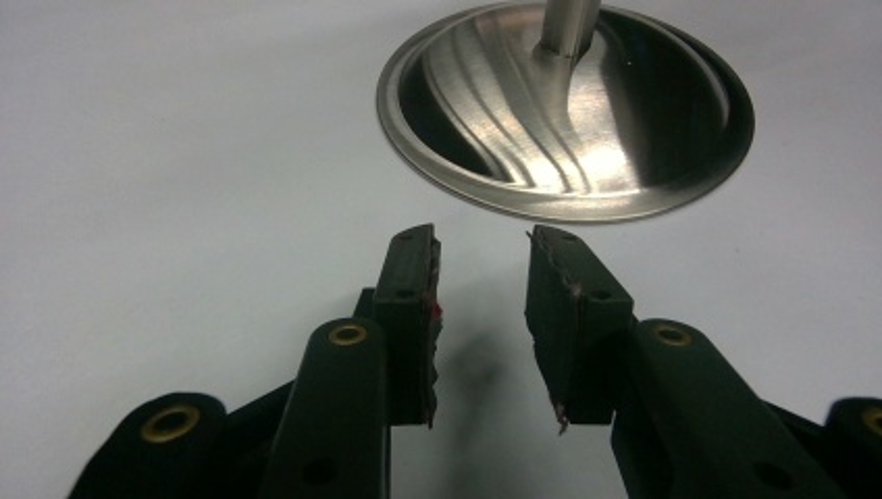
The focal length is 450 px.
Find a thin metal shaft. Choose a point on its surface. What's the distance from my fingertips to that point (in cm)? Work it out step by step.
Where the fingertips would meet: pixel (481, 258), depth ≈ 11.2 cm
Thin metal shaft: pixel (571, 36), depth ≈ 15.8 cm
Ahead = object depth - fingertip depth = 15.8 - 11.2 = 4.6 cm
Right of the fingertips ≈ 3.6 cm
Down from the fingertips ≈ -7.7 cm
Distance = sqrt(ahead^2 + right^2 + down^2) = sqrt(4.6^2 + 3.6^2 + (-7.7)^2) = 9.7 cm
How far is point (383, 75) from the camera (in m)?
0.191
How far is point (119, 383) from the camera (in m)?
0.116
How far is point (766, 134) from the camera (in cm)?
16.6
